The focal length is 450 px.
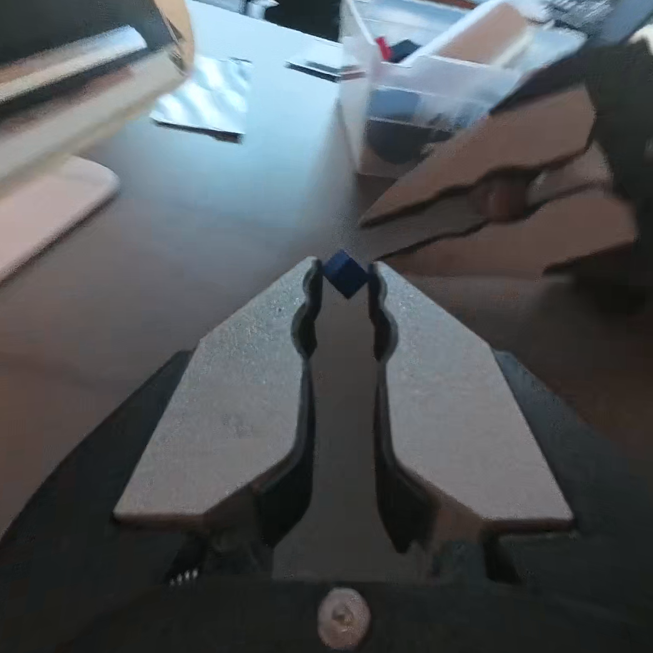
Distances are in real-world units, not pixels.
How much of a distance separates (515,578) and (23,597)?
0.062m

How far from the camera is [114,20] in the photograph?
224 millimetres

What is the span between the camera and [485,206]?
0.776 ft

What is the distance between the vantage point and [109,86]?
7.80 inches

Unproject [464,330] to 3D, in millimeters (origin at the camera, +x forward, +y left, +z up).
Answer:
(100, -32, -1)

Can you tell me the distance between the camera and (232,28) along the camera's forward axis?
60.4cm

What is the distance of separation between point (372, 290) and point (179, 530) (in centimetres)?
8.0

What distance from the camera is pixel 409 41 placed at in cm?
42.7

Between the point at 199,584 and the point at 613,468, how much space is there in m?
0.063

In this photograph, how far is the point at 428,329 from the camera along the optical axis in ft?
0.328

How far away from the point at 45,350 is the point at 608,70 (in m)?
0.268

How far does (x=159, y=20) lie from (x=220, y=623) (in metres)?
0.304

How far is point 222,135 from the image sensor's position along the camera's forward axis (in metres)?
0.388

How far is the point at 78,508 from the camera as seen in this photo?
0.223 ft

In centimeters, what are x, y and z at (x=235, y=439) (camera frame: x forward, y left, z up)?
(7.8, 1.5, -1.9)

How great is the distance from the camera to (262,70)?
51.3cm

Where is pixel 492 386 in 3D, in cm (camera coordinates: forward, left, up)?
(8.5, -3.2, -1.1)
